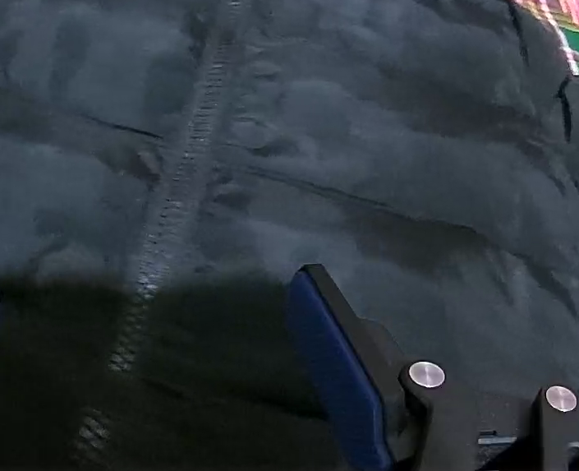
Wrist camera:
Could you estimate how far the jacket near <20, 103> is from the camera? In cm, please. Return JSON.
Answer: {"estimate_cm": 15.2}
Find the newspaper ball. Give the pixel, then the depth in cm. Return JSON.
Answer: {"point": null, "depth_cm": null}
